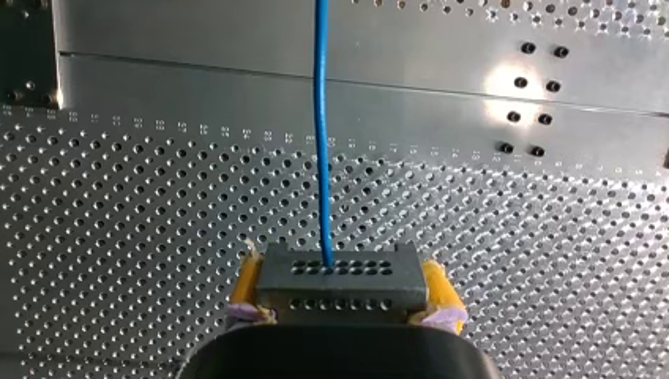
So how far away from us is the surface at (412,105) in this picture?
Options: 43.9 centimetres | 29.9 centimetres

43.9 centimetres

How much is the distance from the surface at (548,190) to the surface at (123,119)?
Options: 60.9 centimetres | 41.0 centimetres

41.0 centimetres

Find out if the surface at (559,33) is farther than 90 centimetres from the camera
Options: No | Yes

No

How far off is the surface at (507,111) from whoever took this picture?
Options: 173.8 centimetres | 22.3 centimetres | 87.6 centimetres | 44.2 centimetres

44.2 centimetres

